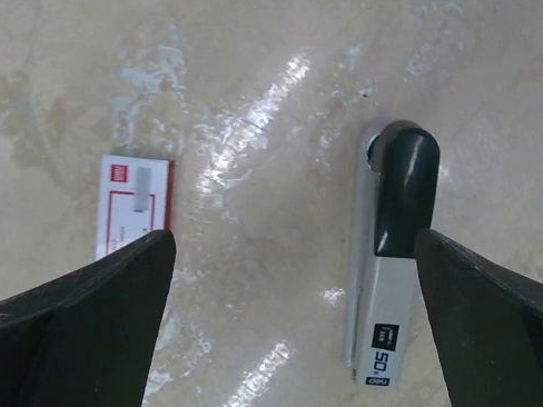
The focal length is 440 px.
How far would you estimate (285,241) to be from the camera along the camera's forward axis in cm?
26.7

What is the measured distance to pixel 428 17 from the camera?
0.821ft

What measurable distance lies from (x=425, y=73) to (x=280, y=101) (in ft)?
0.289

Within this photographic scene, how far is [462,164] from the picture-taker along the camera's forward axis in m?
0.258

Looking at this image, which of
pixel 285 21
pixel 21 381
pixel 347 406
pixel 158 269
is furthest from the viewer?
pixel 347 406

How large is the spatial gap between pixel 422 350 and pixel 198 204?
0.544 ft

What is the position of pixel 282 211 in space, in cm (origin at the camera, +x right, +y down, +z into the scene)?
(0.7, 0.5, 26.5)

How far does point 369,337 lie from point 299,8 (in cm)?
19.0

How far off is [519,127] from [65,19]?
0.915 feet

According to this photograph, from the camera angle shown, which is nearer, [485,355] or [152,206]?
[485,355]

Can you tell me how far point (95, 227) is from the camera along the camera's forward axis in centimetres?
27.1

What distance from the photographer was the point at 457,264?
0.110 meters

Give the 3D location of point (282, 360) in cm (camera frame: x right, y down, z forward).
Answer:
(0.7, 9.8, 27.5)

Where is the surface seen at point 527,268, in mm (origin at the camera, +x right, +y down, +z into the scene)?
(159, 41, 263)

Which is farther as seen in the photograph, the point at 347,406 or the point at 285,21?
the point at 347,406

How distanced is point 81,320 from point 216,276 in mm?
182

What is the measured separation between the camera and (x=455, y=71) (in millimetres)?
253

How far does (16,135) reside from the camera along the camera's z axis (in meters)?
0.268

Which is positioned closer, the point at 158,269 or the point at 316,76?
the point at 158,269

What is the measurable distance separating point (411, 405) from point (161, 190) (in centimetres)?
20.3

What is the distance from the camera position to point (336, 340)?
27.2 centimetres

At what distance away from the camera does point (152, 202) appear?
0.844 ft

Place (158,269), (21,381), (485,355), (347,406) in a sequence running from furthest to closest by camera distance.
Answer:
(347,406) > (158,269) > (485,355) > (21,381)
